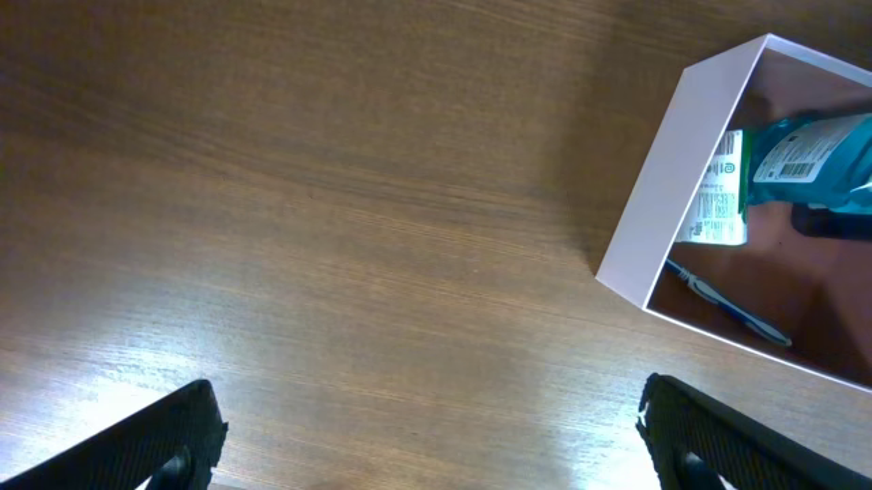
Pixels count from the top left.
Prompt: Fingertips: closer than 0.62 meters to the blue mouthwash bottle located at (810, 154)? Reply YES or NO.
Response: YES

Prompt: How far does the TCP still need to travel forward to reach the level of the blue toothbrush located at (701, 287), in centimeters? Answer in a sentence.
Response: Along where the gripper points, the separation between its tips and the blue toothbrush located at (701, 287) is 26.4 centimeters.

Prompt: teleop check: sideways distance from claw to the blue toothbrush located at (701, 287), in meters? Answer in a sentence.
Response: To line the gripper up with the blue toothbrush located at (701, 287), it needs to move 0.234 meters right.

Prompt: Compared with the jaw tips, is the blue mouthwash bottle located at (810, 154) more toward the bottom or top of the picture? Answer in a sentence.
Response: The blue mouthwash bottle located at (810, 154) is nearer the top of the picture than the jaw tips.

